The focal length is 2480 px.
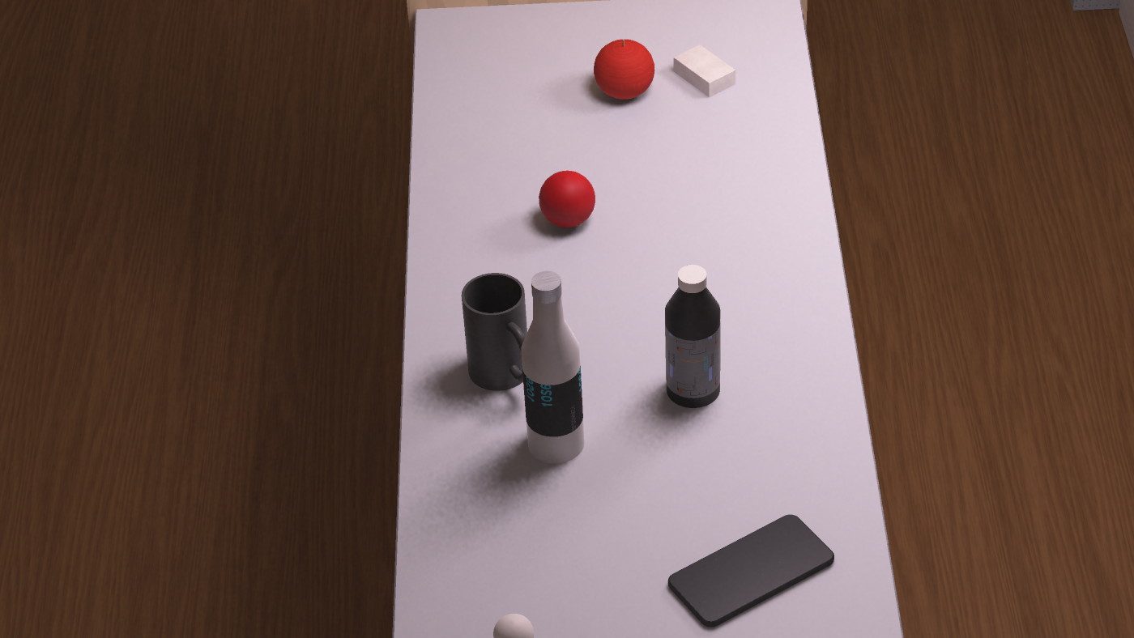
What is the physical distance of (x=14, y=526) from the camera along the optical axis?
359.9 cm

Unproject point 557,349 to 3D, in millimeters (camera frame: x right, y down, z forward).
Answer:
(-9, 31, 2514)

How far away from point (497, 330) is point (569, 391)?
0.132 metres

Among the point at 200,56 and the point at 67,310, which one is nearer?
the point at 67,310

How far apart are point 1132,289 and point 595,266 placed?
1.339 metres

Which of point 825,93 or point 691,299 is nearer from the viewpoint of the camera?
point 691,299

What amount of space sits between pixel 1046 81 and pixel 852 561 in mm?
1973

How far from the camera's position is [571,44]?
316.1 cm

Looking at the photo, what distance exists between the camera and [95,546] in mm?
3563

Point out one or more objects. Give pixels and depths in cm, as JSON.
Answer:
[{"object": "ball", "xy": [567, 198], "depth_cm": 285.0}, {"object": "phone", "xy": [750, 570], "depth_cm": 248.2}]

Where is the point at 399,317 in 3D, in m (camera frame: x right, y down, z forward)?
(-0.263, -0.002, 3.898)

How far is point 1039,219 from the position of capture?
13.154ft

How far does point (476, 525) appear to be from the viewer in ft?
8.376

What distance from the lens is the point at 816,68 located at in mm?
4332

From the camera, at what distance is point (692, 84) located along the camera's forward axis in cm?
308.6

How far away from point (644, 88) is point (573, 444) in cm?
61.4

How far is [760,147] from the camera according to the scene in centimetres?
299.1

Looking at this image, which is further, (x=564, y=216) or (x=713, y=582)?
(x=564, y=216)
